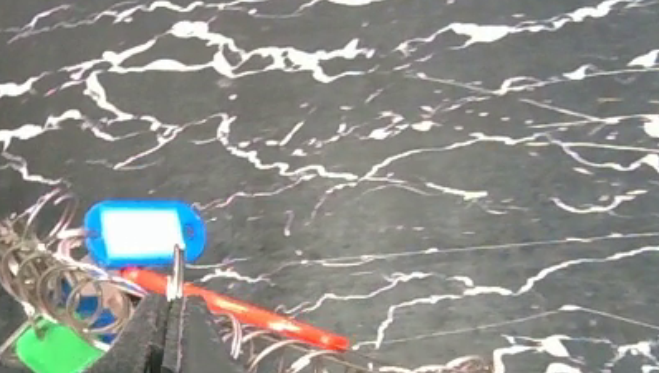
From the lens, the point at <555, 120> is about 380 millimeters away.
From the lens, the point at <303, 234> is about 352 millimeters away.
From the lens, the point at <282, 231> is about 352 millimeters away.
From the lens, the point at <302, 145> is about 377 millimeters away.
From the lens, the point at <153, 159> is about 375 millimeters away.
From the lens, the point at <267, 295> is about 336 millimeters away.
